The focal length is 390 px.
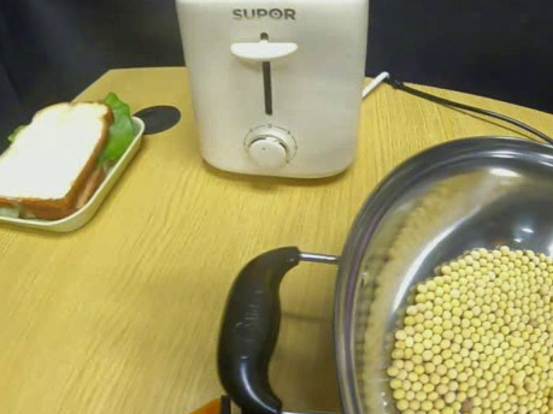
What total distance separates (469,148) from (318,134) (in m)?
0.098

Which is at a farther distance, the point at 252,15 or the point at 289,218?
the point at 289,218

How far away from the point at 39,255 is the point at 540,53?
688mm

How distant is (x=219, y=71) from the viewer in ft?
0.729

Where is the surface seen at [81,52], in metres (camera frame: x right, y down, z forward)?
(-0.295, -0.284, 0.502)

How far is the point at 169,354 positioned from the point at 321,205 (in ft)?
0.502

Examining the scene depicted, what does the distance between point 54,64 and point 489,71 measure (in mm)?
675

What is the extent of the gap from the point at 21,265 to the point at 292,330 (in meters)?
0.193

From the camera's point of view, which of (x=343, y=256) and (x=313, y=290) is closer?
(x=343, y=256)

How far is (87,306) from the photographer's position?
0.205 meters

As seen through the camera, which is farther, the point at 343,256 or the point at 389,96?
the point at 389,96

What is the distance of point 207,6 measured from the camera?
191mm

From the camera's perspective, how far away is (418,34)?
47.6 centimetres

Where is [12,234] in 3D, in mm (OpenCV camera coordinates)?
(-203, 19, 247)

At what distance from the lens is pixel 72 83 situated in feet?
1.767

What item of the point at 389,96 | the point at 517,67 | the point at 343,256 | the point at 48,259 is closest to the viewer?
the point at 343,256

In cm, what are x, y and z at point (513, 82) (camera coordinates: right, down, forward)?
(37.1, -22.9, 49.0)

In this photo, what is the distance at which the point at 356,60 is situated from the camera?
0.718 feet

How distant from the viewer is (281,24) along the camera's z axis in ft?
0.640

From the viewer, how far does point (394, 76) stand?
53.2 cm

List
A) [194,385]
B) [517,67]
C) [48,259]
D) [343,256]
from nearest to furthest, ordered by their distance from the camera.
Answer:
[343,256] → [194,385] → [48,259] → [517,67]

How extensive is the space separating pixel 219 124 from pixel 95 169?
0.102 m

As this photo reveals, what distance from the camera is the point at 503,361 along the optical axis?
0.548ft
